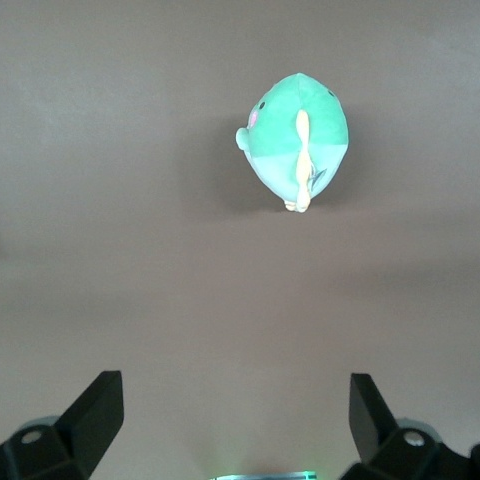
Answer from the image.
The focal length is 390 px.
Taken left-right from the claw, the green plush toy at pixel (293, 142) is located 4 centimeters right.
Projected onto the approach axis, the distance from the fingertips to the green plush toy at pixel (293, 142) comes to 22 centimeters.
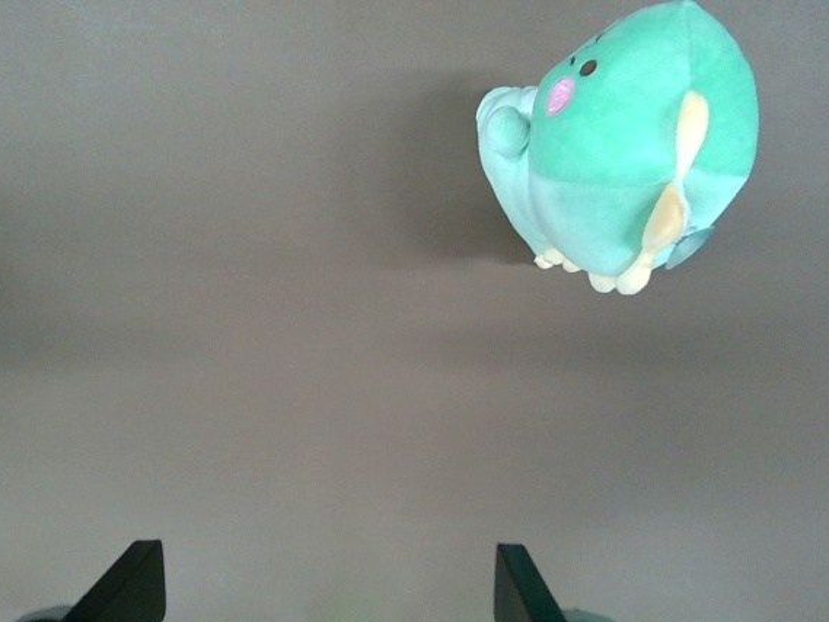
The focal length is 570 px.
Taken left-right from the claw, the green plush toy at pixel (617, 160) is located 12 centimeters right.
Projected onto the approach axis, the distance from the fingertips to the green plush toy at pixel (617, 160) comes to 11 centimeters.
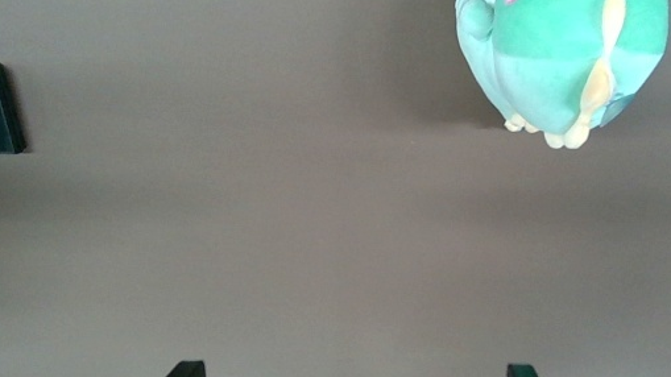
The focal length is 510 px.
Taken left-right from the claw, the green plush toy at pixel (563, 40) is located 11 centimeters right.
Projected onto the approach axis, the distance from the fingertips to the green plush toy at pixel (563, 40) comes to 14 centimeters.
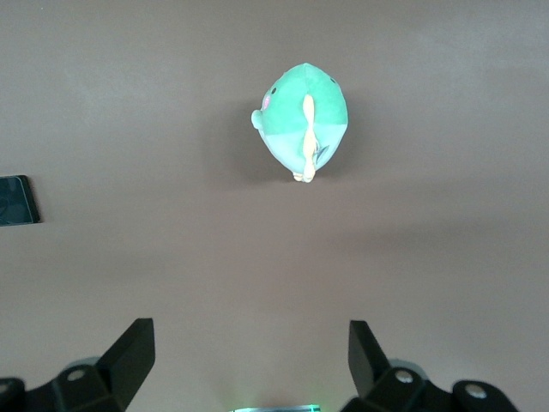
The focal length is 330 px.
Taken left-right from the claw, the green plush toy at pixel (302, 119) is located 4 centimeters right.
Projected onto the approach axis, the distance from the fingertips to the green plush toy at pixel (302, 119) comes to 22 centimeters.
